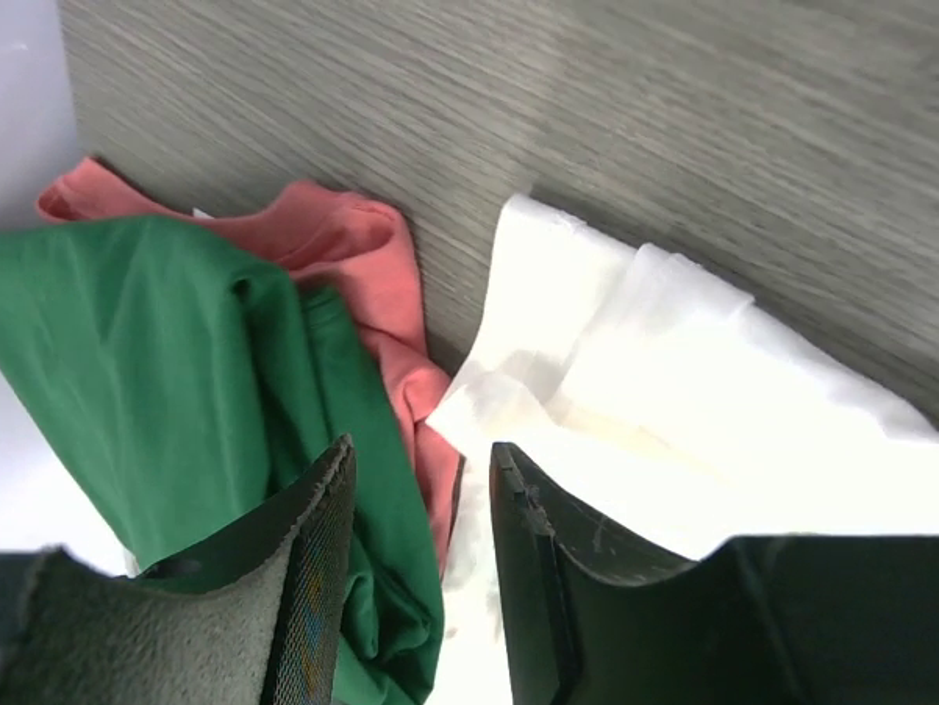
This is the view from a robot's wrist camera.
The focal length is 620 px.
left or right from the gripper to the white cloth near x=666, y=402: right
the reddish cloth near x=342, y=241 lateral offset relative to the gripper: left: 3.0cm
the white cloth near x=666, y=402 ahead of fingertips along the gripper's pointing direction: 1.7cm
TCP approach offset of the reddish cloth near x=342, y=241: 9.4cm
